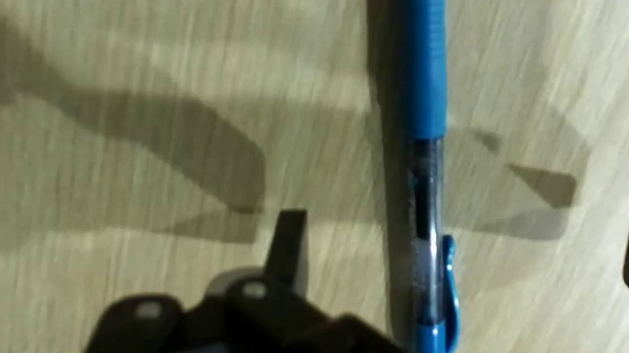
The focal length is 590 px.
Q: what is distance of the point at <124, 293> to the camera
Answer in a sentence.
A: The point at <124, 293> has a depth from the camera of 18.0 centimetres.
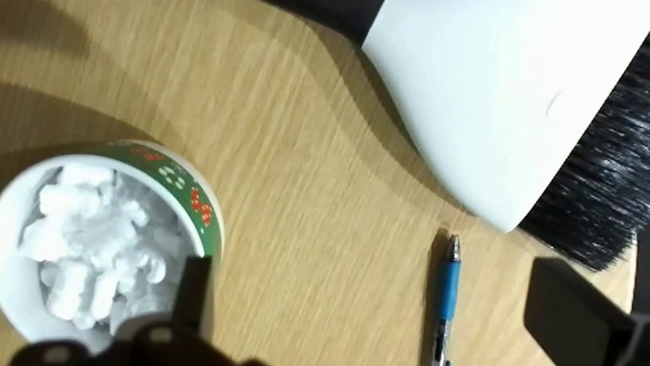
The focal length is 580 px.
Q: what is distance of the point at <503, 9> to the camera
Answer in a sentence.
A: The point at <503, 9> has a depth from the camera of 30.5 centimetres.
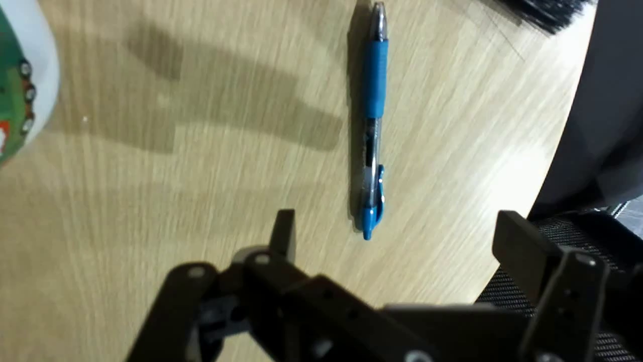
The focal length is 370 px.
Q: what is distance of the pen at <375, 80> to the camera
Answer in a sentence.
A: The pen at <375, 80> has a depth from the camera of 17.7 centimetres.
